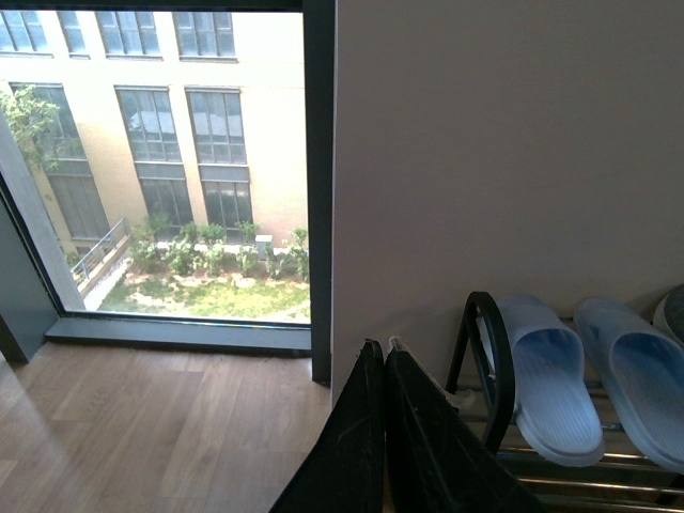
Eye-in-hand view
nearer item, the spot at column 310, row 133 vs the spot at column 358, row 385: spot at column 358, row 385
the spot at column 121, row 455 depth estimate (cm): 93.4
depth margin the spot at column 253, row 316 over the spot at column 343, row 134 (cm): 74.0
